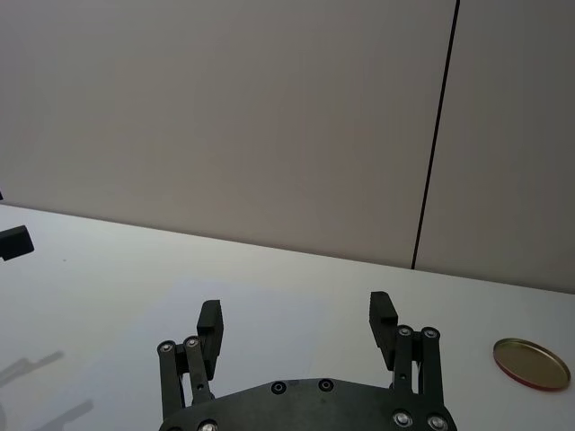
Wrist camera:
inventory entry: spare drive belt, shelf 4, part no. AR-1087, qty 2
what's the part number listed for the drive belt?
AR-1087
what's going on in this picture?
a black two-fingered gripper is open over a white surface with a round gold-coloured lid off to the right and a plain pale wall behind.
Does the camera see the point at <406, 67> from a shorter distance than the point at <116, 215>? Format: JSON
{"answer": true}
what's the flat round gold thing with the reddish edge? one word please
lid
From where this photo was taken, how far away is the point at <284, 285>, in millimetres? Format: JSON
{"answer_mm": 485}
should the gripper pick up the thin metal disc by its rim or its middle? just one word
rim
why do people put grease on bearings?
it cuts down friction and wear so the parts turn smoothly.
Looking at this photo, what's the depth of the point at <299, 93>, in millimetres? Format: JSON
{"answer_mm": 478}
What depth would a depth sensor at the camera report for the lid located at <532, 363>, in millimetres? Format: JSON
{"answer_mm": 367}
